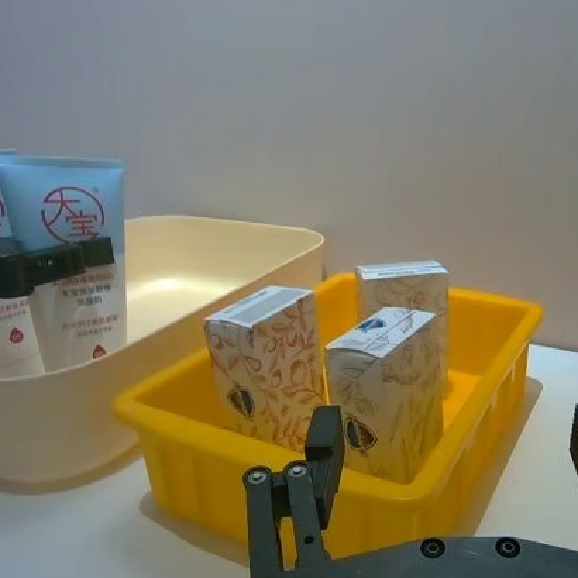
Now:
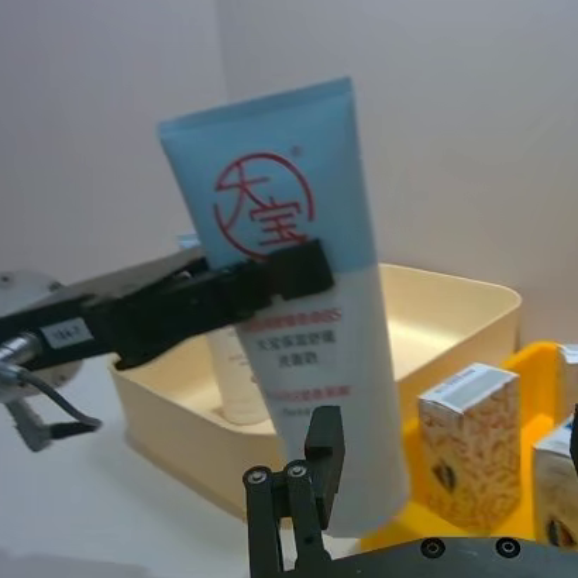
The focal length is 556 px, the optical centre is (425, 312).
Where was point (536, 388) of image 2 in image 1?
[340, 315]
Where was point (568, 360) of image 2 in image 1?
[365, 277]
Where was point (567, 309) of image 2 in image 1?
[371, 245]
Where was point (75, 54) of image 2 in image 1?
out of view
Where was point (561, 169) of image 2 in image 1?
[355, 102]
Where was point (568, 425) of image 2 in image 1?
[361, 327]
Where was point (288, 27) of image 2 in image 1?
out of view
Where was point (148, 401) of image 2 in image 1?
out of view
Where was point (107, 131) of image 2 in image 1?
out of view
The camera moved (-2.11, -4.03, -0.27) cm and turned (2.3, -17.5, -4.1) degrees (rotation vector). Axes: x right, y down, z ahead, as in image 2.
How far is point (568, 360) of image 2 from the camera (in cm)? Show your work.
Same point in image 1: (365, 277)
Lens distortion: small
Without the rotation = (365, 277) rotated by (-2.3, 17.5, 4.1) degrees = (538, 301)
Shift in y = 301 - 360 = -59 px
Pixels from centre = 301 - 312 = -11 px
Depth = (focal length * move down - pixels from centre * move ahead) / shift = (556 * (-4.03) - (-11) * (-0.27)) / (-59) = (-2240.68 - 2.97) / (-59) = -2243.65 / (-59) = 38.0 cm
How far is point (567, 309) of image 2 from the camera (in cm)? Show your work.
Same point in image 1: (371, 245)
Lens distortion: small
Without the rotation = (371, 245) rotated by (-2.3, 17.5, 4.1) degrees = (547, 269)
Shift in y = 269 - 309 = -40 px
Pixels from centre = 269 - 312 = -43 px
Depth = (focal length * move down - pixels from centre * move ahead) / shift = (556 * (-4.03) - (-43) * (-0.27)) / (-40) = (-2240.68 - 11.61) / (-40) = -2252.29 / (-40) = 56.3 cm
